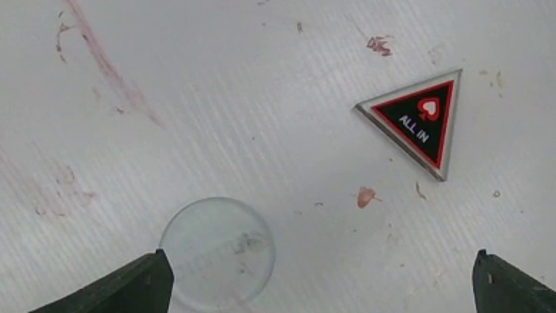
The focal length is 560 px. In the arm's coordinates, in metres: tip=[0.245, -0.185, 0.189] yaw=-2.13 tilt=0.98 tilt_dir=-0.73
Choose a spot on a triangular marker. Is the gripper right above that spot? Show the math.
Triangular marker: at (415, 113)
Spot straight below the gripper: (260, 256)
Gap right in the image ≈ 0.090 m
Gap up in the image ≈ 0.084 m
Image right, in the arm's axes = (cos(yaw), sin(yaw)) = (cos(-2.13), sin(-2.13)) = (-0.531, -0.848)
Image up, in the arm's axes = (-sin(yaw), cos(yaw)) = (0.848, -0.531)
Move = gap right × image right + gap up × image up = 0.090 × (-0.531, -0.848) + 0.084 × (0.848, -0.531) = (0.023, -0.121) m
Goal = tip + move = (0.245, -0.185) + (0.023, -0.121) = (0.268, -0.306) m
Length of the move = √(0.023² + (-0.121)²) = 0.123 m
Lined up (within 0.02 m)? 0.123 ≥ 0.02, so no
